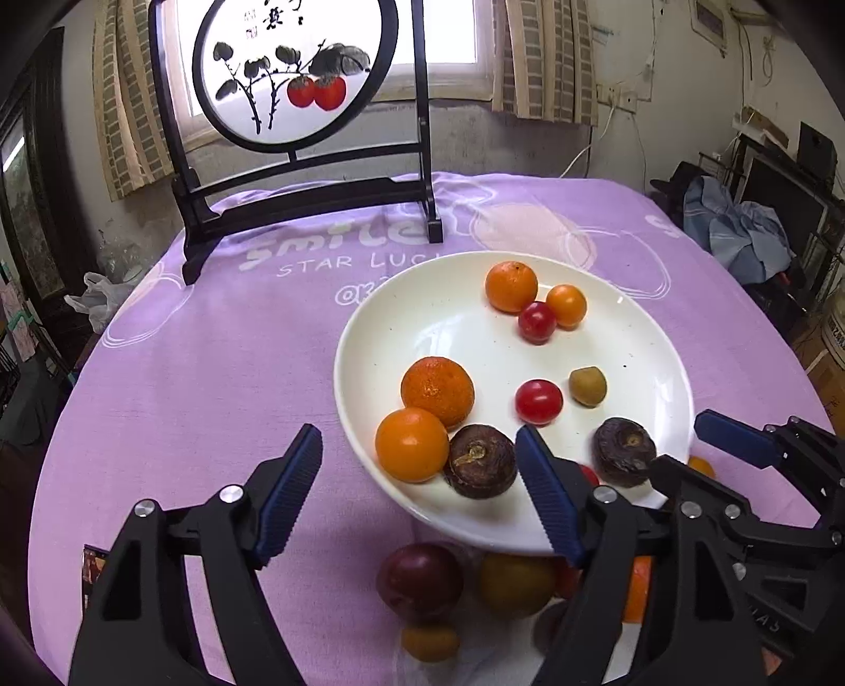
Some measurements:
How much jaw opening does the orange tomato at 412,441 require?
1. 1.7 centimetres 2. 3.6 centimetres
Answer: 2.
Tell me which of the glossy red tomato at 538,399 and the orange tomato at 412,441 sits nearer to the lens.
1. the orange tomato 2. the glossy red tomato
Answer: 1.
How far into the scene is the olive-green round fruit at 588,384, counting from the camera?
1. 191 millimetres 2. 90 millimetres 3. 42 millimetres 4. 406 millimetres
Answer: 1.
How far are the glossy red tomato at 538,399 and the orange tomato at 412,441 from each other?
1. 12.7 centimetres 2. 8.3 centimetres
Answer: 2.
